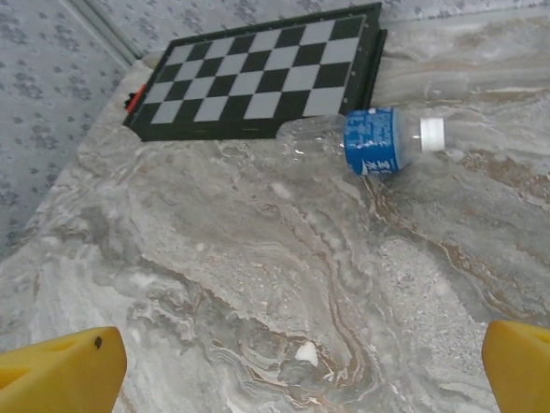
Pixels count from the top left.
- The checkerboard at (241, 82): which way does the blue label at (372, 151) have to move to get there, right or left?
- left
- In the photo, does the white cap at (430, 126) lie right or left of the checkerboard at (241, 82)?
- right
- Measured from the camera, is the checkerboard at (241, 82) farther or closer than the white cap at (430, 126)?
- farther
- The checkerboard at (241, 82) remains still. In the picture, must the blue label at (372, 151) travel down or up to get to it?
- up
